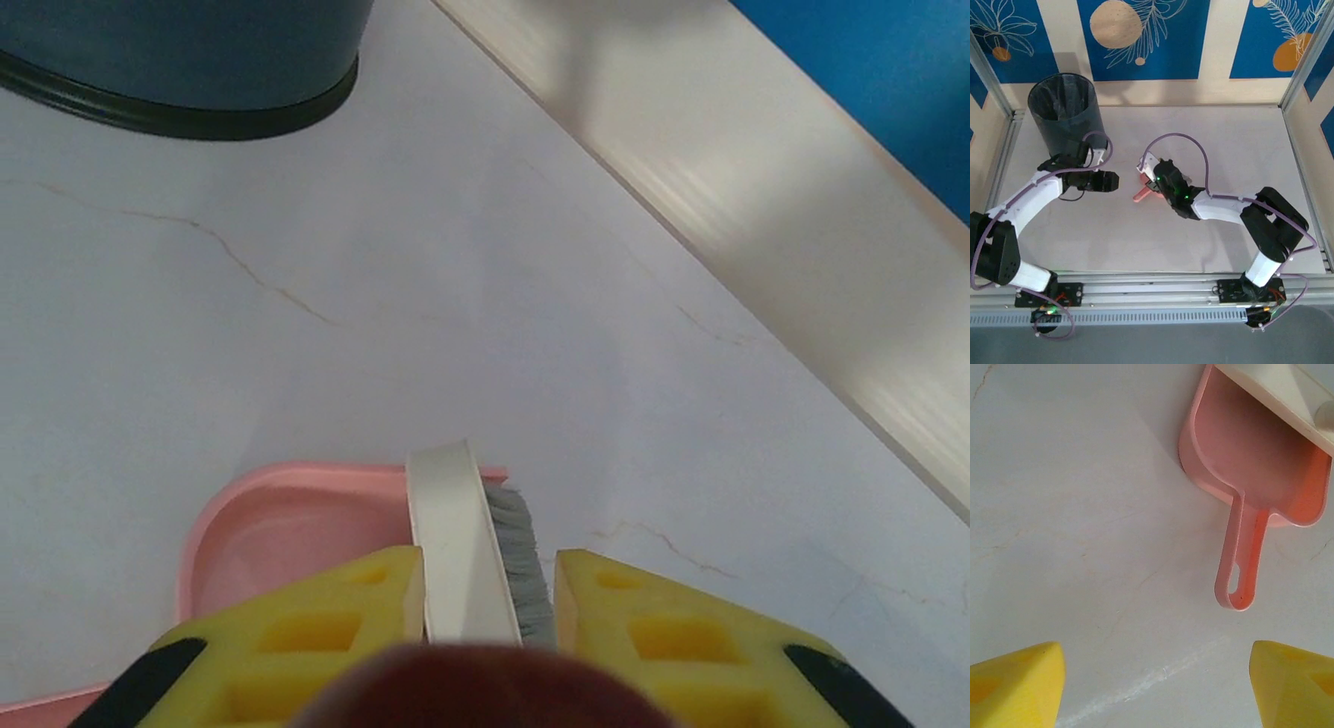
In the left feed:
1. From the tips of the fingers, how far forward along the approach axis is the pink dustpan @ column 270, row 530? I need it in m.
0.082m
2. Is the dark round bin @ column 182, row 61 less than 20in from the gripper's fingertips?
yep
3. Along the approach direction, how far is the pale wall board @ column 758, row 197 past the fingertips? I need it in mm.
363mm
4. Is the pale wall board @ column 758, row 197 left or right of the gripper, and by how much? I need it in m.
right: 0.192m
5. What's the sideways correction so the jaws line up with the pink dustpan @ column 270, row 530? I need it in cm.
left: 7.3cm
